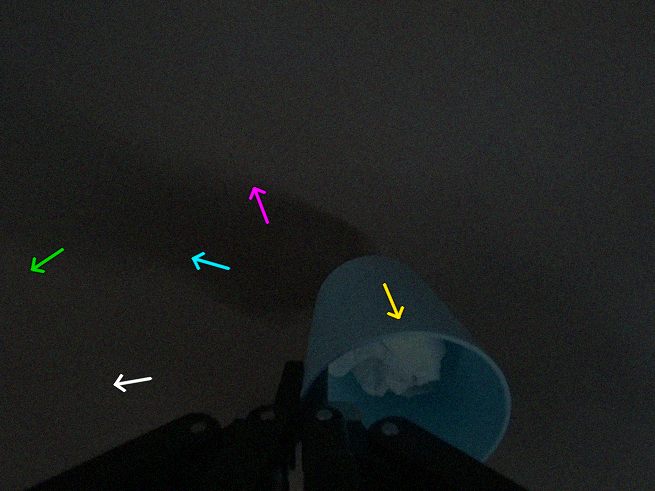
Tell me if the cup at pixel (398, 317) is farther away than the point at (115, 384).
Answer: Nope
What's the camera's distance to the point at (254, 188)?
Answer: 21.2 centimetres
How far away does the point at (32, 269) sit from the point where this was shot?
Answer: 21.6 centimetres
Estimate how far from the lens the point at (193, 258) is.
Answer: 22.4 centimetres
